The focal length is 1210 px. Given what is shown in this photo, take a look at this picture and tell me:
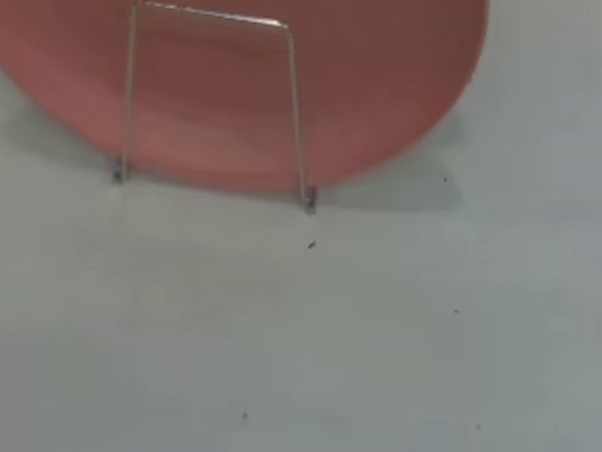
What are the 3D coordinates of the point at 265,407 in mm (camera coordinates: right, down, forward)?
(-14, 71, 475)

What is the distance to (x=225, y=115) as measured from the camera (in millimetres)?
529

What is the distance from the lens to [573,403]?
0.485 metres

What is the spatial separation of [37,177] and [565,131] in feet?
0.788

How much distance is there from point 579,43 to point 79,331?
28.3cm

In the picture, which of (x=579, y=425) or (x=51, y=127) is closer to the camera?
(x=579, y=425)

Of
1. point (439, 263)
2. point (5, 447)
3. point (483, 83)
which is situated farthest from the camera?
point (483, 83)

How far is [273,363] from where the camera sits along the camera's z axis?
48.7 cm

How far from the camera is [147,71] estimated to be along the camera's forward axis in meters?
0.523

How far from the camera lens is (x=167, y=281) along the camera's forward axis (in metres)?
0.508

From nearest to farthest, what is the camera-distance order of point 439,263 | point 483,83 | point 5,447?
point 5,447, point 439,263, point 483,83

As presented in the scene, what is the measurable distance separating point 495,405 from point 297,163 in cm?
13.4

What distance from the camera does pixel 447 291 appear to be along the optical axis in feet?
1.684

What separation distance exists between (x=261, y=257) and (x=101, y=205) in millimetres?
74

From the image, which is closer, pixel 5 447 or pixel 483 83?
pixel 5 447

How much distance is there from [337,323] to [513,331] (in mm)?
73

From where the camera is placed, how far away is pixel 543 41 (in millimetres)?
602

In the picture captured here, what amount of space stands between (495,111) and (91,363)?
22.4 cm

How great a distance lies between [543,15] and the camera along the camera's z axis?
0.612 meters

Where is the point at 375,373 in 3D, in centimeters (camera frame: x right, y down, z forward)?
(3.0, 5.9, 48.7)

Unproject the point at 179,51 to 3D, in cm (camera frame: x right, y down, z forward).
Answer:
(-5.1, -7.2, 51.4)

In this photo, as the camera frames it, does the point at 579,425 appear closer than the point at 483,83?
Yes

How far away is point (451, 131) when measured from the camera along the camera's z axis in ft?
1.855
